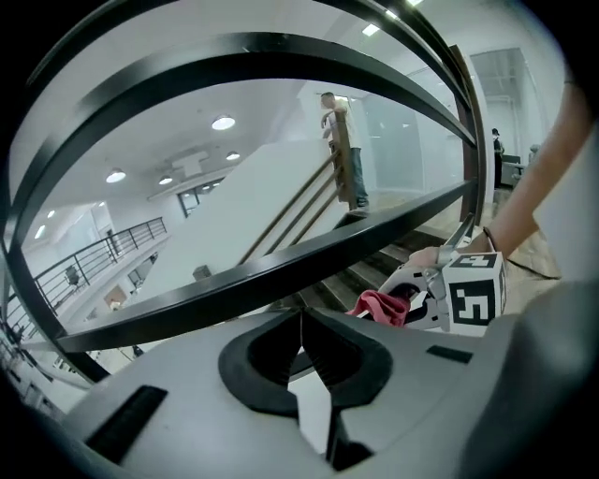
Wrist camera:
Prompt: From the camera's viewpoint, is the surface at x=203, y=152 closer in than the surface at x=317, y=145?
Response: no

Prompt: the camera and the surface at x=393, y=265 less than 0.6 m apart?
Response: no

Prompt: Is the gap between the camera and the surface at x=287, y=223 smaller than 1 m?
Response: no

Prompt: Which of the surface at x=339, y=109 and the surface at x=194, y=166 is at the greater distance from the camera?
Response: the surface at x=194, y=166

